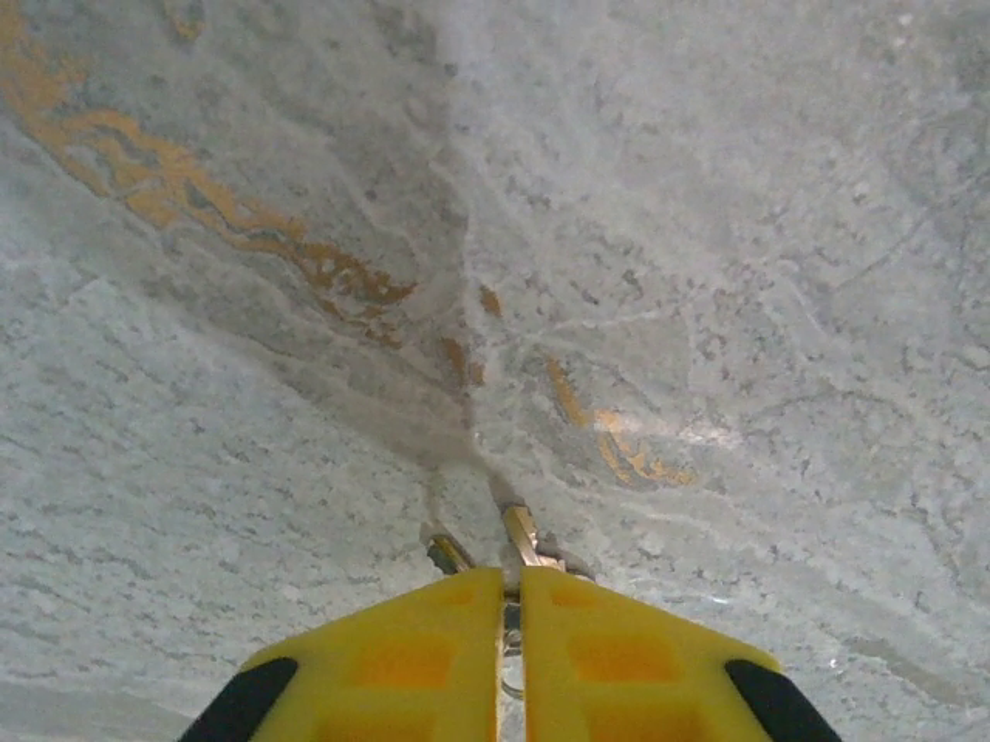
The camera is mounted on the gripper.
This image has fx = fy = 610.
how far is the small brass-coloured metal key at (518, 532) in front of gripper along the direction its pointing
0.9 cm
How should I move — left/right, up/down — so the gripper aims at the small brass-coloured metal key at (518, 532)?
right by 0.2 cm, up by 0.5 cm
